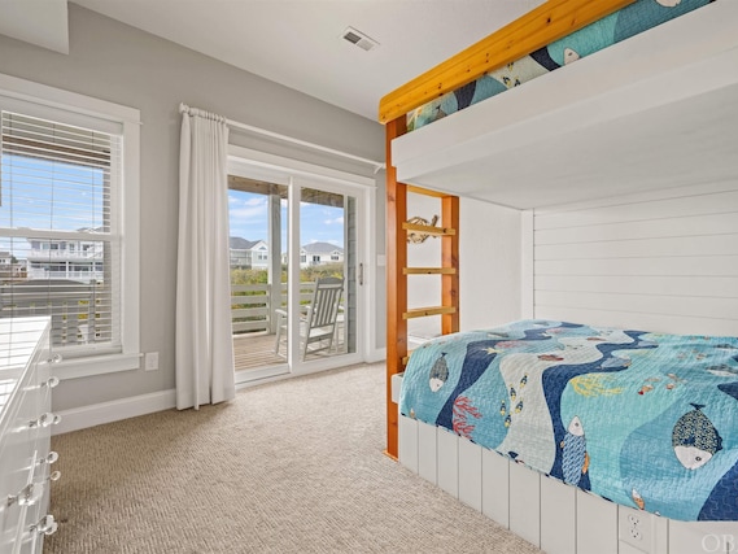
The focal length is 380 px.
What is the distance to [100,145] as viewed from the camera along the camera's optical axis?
241 centimetres

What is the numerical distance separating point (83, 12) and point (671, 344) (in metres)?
3.65

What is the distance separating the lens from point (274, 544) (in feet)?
4.30

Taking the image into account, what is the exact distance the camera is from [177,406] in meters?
2.62

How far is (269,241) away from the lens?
11.0 ft

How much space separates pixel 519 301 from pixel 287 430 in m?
2.05

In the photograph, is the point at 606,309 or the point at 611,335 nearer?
the point at 611,335

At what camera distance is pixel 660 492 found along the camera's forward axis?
3.22 ft

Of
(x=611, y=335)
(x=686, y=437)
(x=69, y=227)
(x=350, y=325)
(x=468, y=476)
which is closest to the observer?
(x=686, y=437)

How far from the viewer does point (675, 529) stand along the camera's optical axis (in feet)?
3.38

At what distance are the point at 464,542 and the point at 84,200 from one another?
8.97ft

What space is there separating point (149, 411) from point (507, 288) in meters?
2.86

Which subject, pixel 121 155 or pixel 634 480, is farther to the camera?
pixel 121 155

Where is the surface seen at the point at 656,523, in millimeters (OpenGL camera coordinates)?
(779, -668, -1060)

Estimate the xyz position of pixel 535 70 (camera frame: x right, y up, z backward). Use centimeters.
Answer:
(56, 70, -131)

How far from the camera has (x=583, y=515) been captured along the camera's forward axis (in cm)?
121

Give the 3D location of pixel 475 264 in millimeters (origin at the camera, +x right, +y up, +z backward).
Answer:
(981, 120, -3580)

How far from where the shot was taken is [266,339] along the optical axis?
11.1ft

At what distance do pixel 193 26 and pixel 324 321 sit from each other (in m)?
2.50

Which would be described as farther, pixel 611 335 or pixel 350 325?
pixel 350 325

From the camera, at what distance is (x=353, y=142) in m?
3.85

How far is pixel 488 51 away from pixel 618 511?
1551 millimetres

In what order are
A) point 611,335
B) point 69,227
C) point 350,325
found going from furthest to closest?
point 350,325 > point 69,227 > point 611,335
